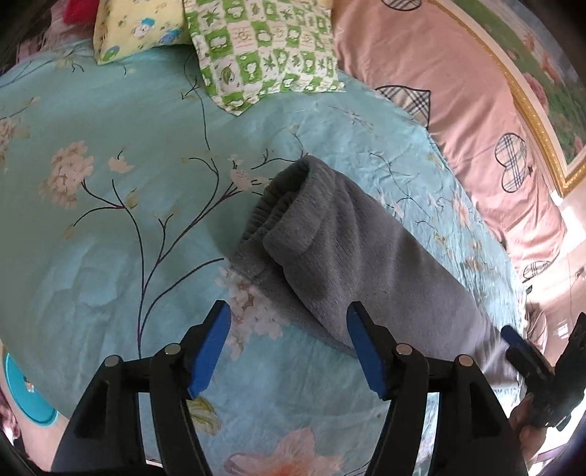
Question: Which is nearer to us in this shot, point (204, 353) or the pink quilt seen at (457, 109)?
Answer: Point (204, 353)

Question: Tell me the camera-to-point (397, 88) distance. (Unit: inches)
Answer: Roughly 17.7 inches

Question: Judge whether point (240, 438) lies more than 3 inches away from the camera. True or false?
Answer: True

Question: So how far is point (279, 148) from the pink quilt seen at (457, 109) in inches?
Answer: Roughly 21.4 inches

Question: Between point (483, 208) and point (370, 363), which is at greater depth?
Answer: Point (483, 208)

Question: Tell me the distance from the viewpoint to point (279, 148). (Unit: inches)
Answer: Roughly 10.7 inches

